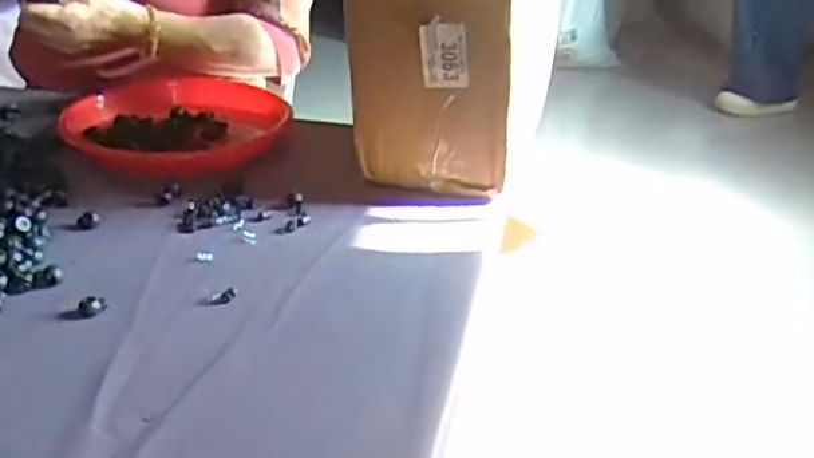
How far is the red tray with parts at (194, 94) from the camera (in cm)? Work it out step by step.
Edges: (57, 125), (287, 125)
Actual span ≈ 24.3 cm
Span in pixels = 287 − 57 = 230 px
Focal length ≈ 820 px
Depth = focal length × actual span ÷ span in pixels = 820 × 24.3 ÷ 230 = 86.6 cm
